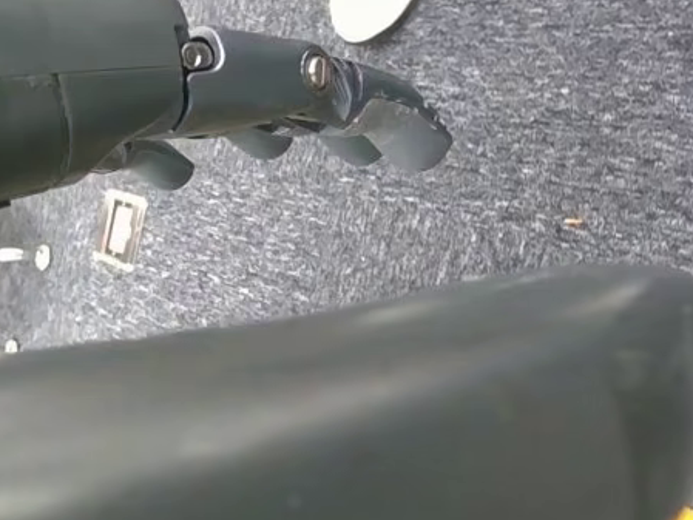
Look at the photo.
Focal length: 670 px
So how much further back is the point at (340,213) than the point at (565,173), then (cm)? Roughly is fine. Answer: About 14 cm.
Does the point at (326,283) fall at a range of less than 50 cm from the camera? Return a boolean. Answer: false
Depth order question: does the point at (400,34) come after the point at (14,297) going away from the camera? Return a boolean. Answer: false
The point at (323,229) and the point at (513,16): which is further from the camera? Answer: I'd go with the point at (323,229).
